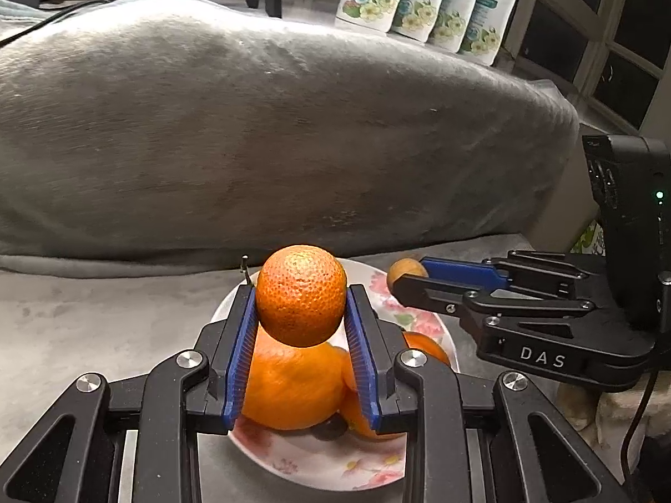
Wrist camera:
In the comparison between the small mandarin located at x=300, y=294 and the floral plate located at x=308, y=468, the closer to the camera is the small mandarin.
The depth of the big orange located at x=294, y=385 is 14.6 cm.
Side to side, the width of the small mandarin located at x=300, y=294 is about 3.0 cm.
